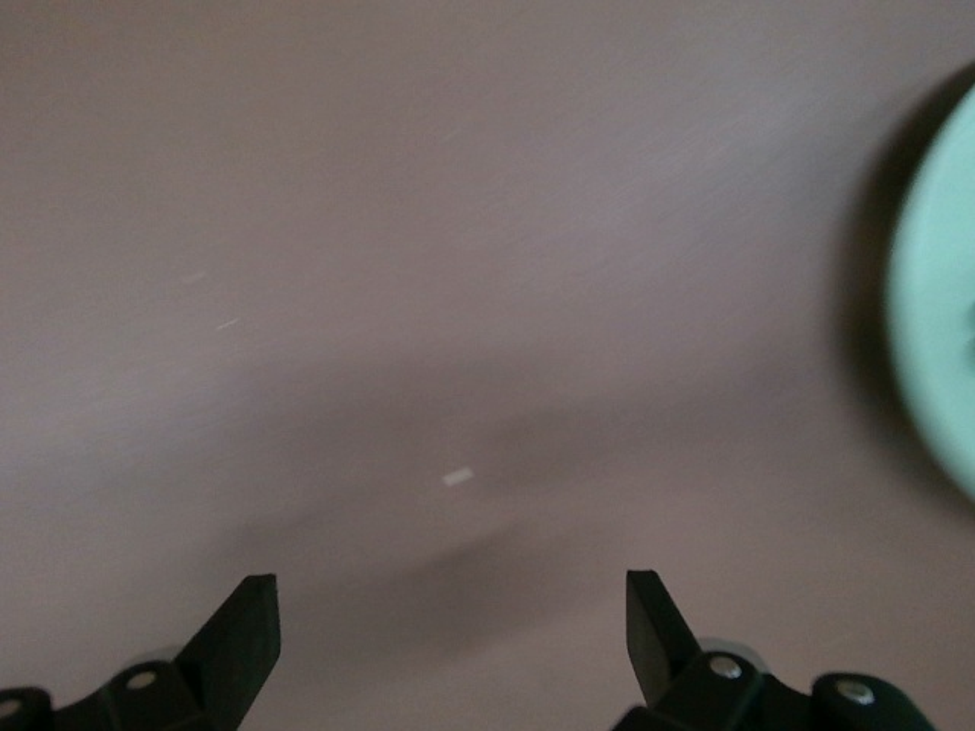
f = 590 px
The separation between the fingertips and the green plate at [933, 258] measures 208 mm.
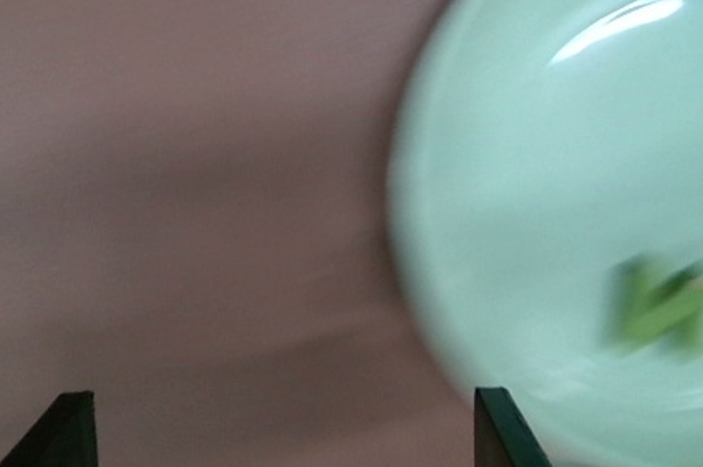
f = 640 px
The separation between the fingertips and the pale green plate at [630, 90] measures 146 mm.
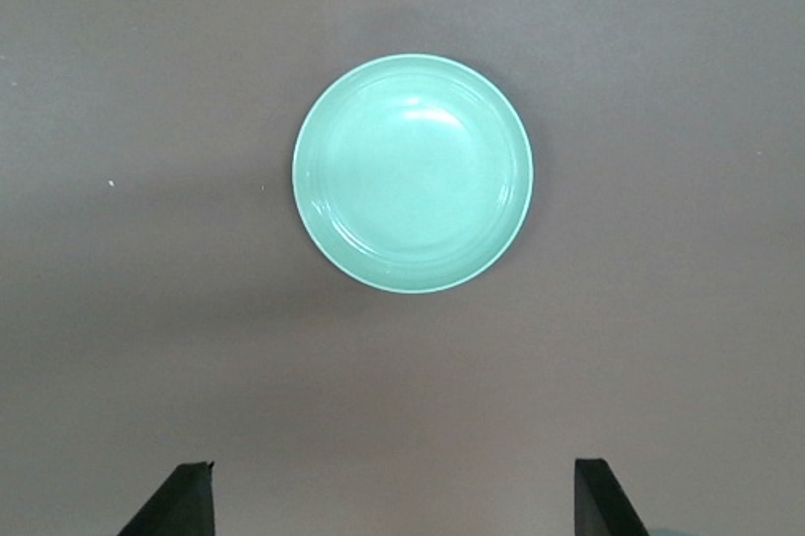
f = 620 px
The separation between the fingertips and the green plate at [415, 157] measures 388 mm.
